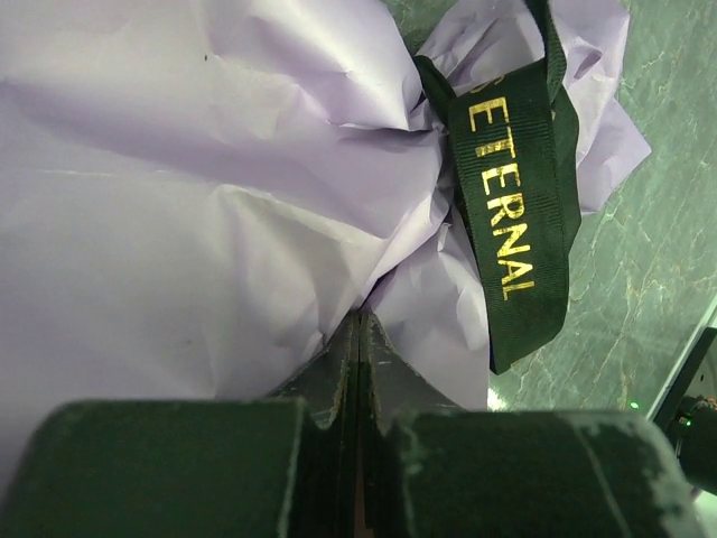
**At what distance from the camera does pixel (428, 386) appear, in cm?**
Approximately 8.8 cm

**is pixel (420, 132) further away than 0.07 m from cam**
Yes

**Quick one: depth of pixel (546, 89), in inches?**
Approximately 4.4 in

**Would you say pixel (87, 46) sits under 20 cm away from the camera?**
Yes

